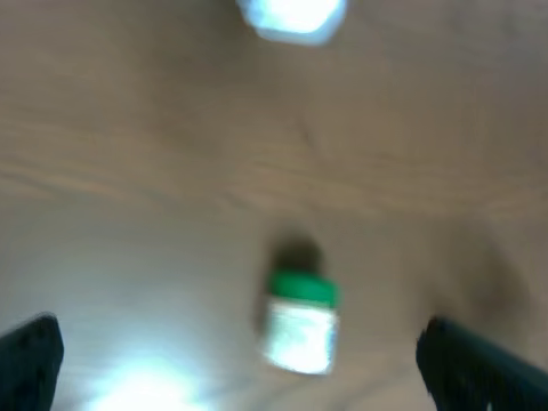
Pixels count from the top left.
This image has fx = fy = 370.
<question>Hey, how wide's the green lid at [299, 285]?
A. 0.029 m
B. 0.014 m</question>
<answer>A. 0.029 m</answer>
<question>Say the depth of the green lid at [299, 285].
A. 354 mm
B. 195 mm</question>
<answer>A. 354 mm</answer>
